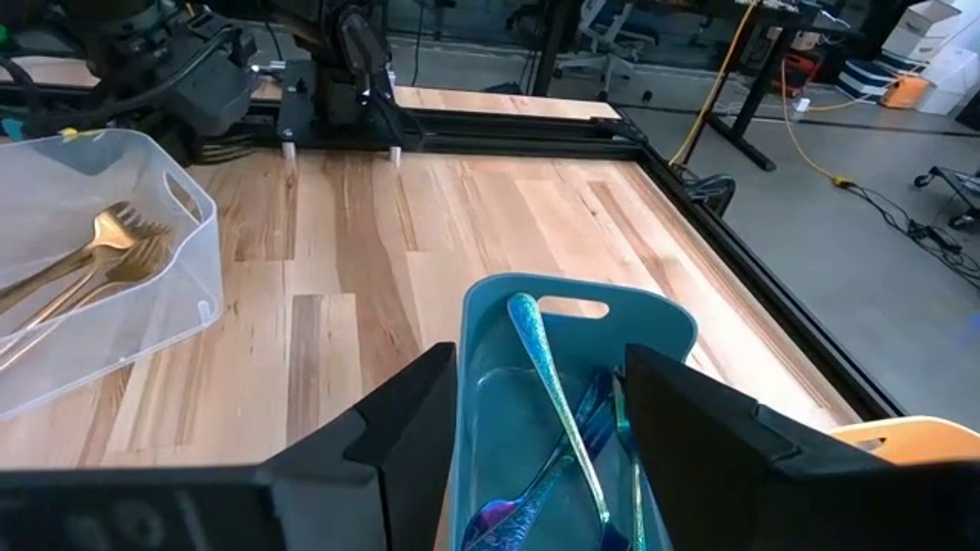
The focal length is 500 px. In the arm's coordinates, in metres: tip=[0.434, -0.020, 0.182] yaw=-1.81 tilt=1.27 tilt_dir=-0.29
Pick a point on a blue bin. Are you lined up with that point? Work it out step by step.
Blue bin: pixel (659, 331)
Where the gripper would land if it went straight down: below the image
Gap right in the image ~ 0.112 m
Gap up in the image ~ 0.152 m
Image right, in the arm's axes = (cos(yaw), sin(yaw)) = (cos(-1.81), sin(-1.81)) = (-0.237, -0.972)
Image up, in the arm's axes = (-sin(yaw), cos(yaw)) = (0.972, -0.237)
Move = gap right * image right + gap up * image up = 0.112 * (-0.237, -0.972) + 0.152 * (0.972, -0.237) = (0.121, -0.145) m
New position = tip + move = (0.434, -0.020) + (0.121, -0.145) = (0.555, -0.165) m
Distance to move = sqrt(0.121**2 + (-0.145)**2) = 0.189 m
Lined up (within 0.02 m)? 0.189 >= 0.02, so no
